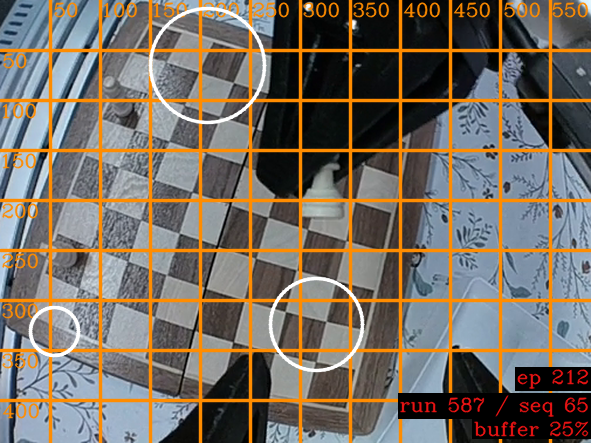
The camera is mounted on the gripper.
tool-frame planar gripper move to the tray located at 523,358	right by 15.8 centimetres; down by 20.2 centimetres
